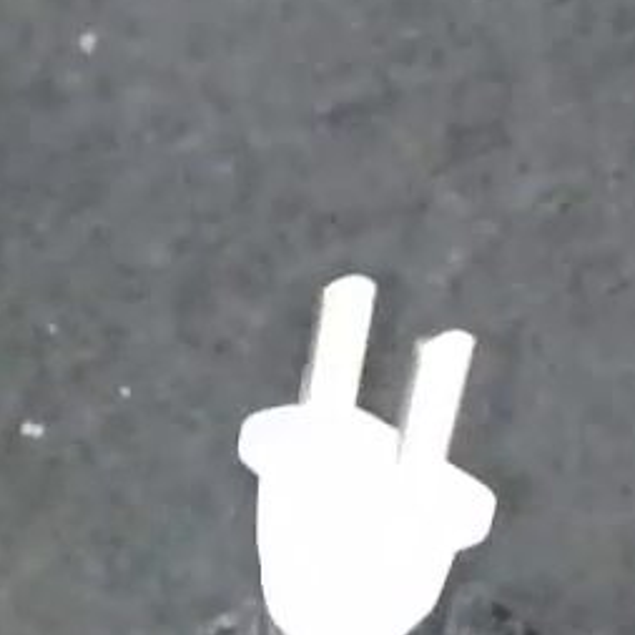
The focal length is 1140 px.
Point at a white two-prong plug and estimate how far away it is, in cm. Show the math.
Pixel: (352, 520)
Edge pixels: (256, 542), (492, 509)
Span in pixels = √((492 − 256)² + (542 − 509)²) = 238 px
Physical span ≈ 2.4 cm
Depth = focal length × physical span / span in pixels = 1140 × 2.4 / 238 = 11.5 cm
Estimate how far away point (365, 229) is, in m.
0.109
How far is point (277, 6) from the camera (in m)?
0.101
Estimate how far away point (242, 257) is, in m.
0.109
